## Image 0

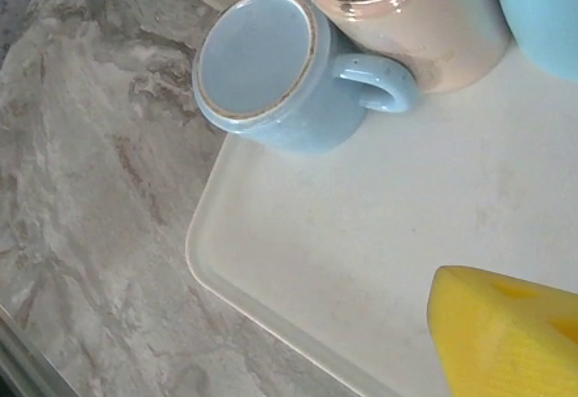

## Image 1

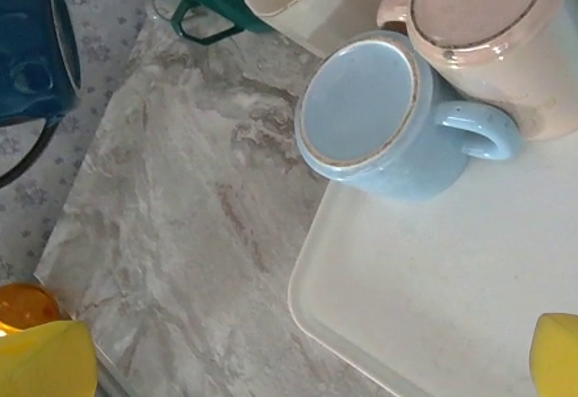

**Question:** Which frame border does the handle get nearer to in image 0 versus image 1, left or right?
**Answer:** Left.

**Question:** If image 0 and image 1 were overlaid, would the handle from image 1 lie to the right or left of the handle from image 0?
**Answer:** Right.

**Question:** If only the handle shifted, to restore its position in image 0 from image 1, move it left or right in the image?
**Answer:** Left.

